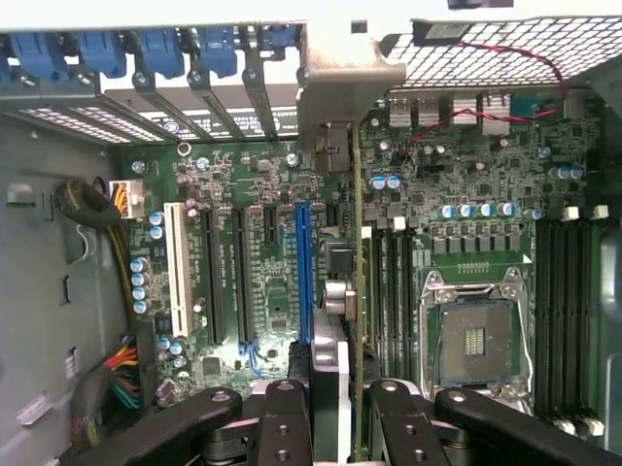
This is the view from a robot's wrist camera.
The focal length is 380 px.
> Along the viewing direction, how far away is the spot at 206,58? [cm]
13.1 centimeters
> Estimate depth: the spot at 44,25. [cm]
10.0 centimeters
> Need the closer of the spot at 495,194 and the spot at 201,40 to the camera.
the spot at 201,40
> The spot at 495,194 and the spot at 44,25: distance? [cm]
25.3 centimeters
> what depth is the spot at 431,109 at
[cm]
23.5 centimeters
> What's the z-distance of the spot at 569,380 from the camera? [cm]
26.6 centimeters
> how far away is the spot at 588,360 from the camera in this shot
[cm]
26.7 centimeters
